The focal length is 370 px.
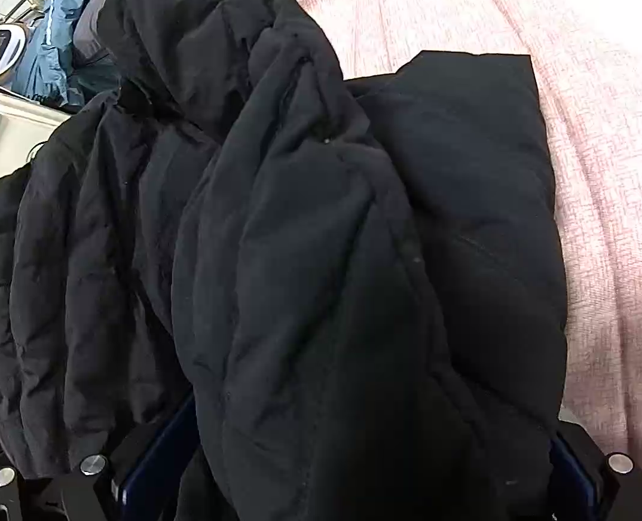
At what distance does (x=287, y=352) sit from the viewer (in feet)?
0.23

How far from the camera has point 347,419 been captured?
0.209ft

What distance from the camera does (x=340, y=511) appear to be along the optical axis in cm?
5.8

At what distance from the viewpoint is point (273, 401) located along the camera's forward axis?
0.07m

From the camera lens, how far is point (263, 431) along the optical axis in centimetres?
7.2
